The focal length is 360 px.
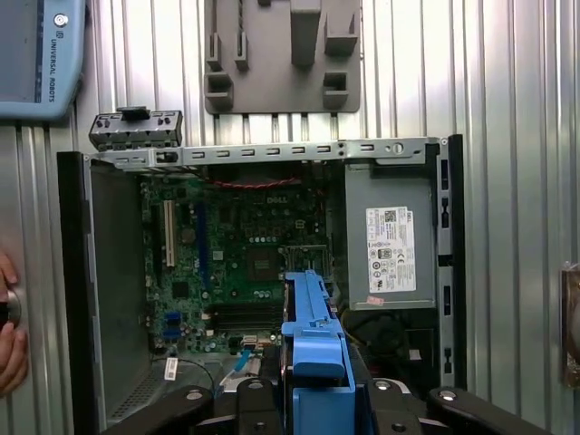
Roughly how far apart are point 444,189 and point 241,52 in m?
0.311

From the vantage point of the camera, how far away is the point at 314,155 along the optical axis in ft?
1.021

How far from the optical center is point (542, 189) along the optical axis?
478 millimetres

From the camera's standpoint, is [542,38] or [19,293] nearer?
[542,38]

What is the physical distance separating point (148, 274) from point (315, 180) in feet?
0.839

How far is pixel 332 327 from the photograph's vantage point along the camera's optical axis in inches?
5.72

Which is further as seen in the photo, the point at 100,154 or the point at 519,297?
the point at 519,297

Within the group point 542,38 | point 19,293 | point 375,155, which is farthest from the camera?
point 19,293

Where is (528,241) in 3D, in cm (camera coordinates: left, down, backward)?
(-32.3, 2.6, -48.0)

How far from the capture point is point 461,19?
47.4 cm

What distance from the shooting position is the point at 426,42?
18.76 inches

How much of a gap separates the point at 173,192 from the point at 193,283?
123mm

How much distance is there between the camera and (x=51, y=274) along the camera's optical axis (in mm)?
502

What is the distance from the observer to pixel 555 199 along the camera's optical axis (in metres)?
0.478

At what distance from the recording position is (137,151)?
1.034 feet

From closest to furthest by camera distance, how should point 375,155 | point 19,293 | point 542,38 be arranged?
point 375,155, point 542,38, point 19,293

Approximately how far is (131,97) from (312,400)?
492 mm

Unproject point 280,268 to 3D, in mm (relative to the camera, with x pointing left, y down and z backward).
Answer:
(13, 61, -473)

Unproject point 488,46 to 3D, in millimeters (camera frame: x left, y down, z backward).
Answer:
(-266, -235, -474)

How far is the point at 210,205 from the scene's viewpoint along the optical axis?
0.474 m

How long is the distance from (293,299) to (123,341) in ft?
0.923

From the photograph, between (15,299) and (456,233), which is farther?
(15,299)

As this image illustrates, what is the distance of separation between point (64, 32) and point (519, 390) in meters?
0.768
